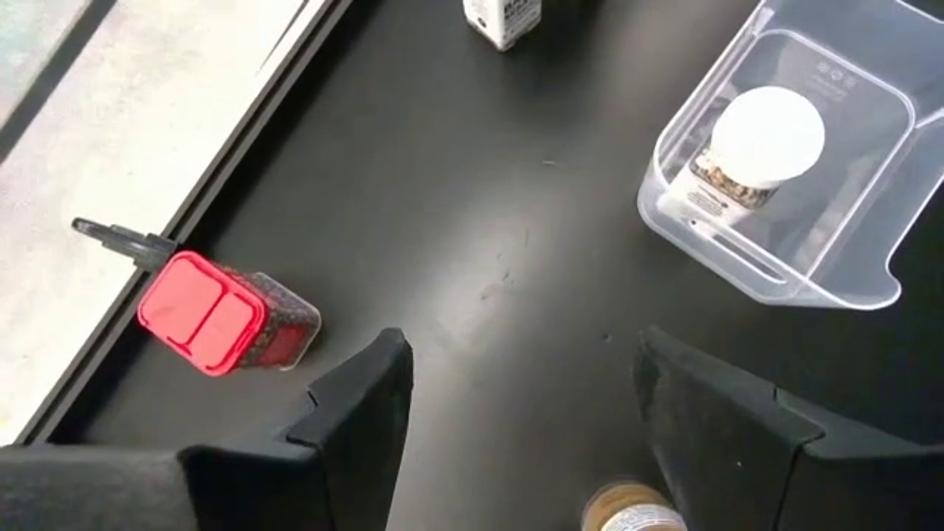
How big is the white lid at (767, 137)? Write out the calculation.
Physical size ≈ 4.4 cm
Endpoints: (748, 92), (786, 179)
Apparent size = √((786 - 748)² + (179 - 92)²) = 95 px
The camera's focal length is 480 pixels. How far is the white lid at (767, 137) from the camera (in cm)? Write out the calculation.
Distance from the camera = focal length · physical size / apparent size = 480 · 4.4 / 95 = 22.2 cm
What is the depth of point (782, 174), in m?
0.22
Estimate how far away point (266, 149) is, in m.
0.38
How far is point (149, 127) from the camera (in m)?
0.39
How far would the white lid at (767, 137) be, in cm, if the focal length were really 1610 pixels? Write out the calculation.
Distance from the camera = focal length · physical size / apparent size = 1610 · 4.4 / 95 = 74.6 cm
